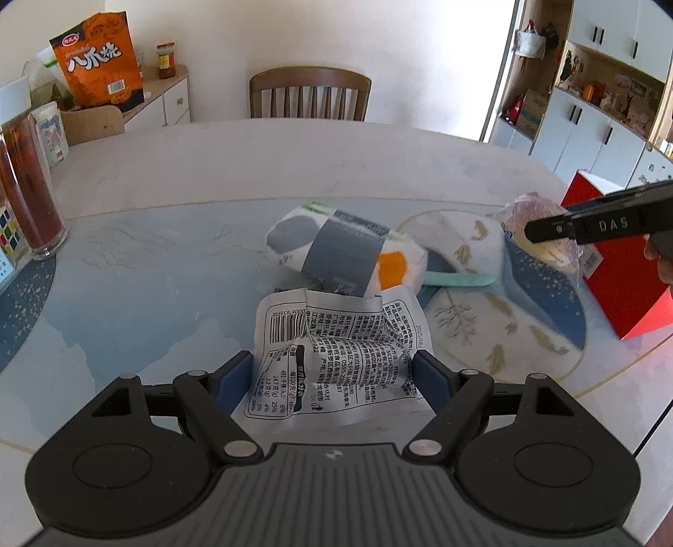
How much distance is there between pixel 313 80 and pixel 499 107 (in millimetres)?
2430

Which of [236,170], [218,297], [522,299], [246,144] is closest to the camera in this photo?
[218,297]

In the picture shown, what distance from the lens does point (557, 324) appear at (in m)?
0.26

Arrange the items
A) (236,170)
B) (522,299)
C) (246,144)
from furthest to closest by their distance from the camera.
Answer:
(246,144) → (236,170) → (522,299)

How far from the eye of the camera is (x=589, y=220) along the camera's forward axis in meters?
0.14

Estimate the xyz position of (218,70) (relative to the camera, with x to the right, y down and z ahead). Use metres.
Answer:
(-0.421, -0.768, 0.909)

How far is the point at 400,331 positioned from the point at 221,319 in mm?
143

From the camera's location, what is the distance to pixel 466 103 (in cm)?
113.8

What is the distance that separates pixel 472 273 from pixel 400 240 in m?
0.12

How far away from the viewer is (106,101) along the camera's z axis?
46.6cm

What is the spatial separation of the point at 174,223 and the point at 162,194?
0.236ft

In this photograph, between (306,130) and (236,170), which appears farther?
(306,130)

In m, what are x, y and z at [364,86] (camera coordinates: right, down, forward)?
(0.112, -0.710, 0.994)

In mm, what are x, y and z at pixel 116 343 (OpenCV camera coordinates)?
(-168, 48, 198)

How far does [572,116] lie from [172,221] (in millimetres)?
2636

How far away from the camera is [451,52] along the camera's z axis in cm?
96.2

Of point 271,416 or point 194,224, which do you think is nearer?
point 271,416

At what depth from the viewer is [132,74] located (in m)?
0.46

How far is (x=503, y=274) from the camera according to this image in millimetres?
303

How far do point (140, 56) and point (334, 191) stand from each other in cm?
108.3

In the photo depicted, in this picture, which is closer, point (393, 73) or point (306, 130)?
point (306, 130)

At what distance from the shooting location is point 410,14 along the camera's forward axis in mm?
837

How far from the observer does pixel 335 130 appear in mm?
527
